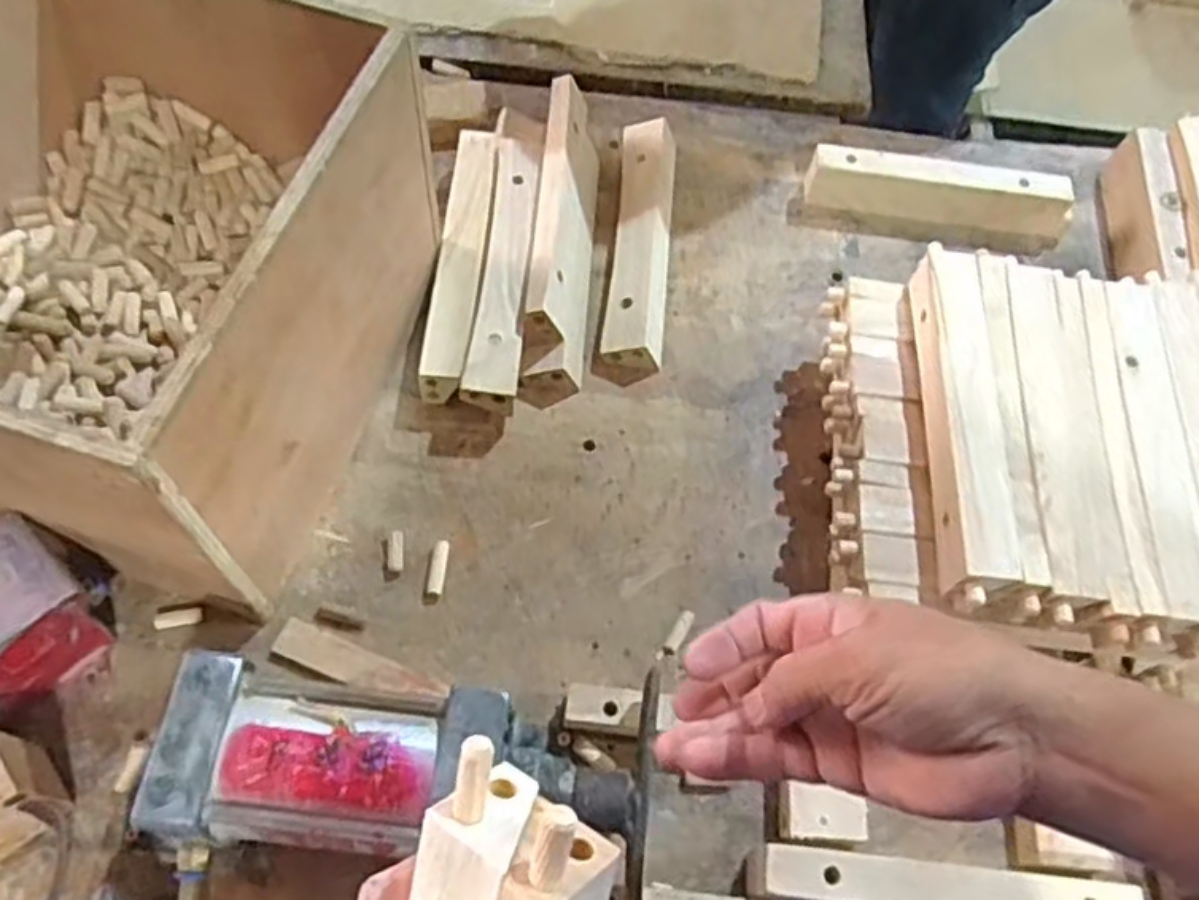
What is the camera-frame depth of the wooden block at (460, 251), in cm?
74.5
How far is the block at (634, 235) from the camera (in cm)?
78.0
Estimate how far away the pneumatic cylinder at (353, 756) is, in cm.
53.9
